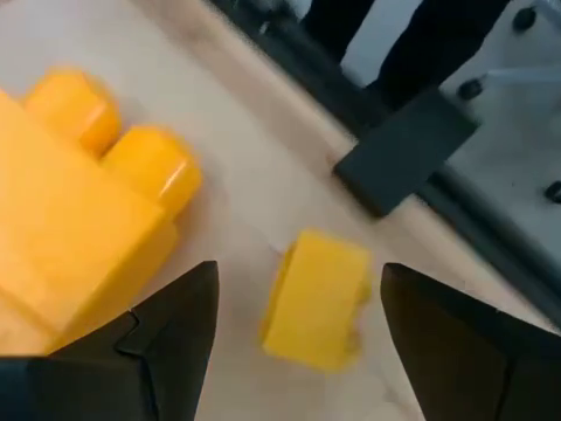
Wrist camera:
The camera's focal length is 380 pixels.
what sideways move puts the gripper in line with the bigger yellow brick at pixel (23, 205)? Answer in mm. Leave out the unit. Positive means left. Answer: 74
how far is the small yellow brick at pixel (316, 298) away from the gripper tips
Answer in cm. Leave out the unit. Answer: 1.8
